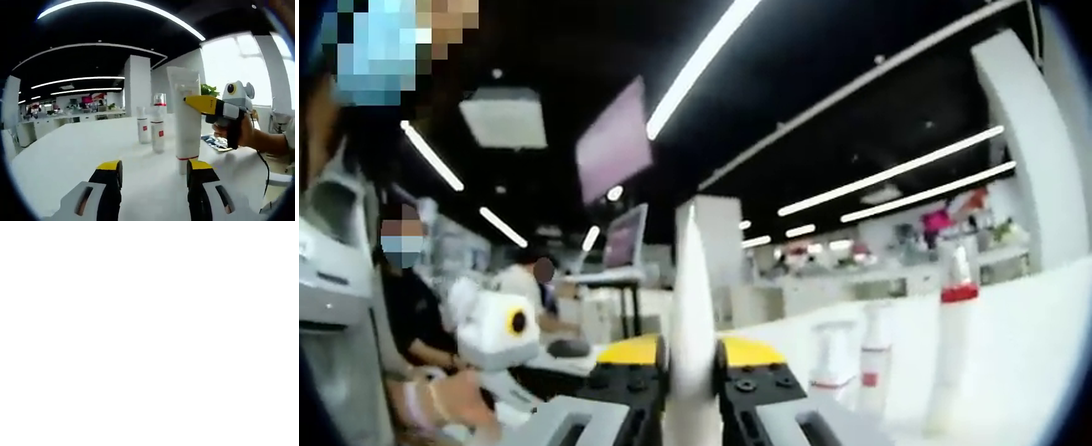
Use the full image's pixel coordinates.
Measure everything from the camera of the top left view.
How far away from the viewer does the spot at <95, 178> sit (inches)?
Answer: About 2.4 in.
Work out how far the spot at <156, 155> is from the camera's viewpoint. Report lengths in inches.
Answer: 9.4 in, roughly.
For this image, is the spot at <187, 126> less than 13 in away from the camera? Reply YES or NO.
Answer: YES
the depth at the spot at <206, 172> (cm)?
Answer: 7.1 cm.
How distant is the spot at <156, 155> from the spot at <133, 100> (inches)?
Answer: approx 108.5 in
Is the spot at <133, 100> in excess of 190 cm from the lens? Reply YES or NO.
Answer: YES
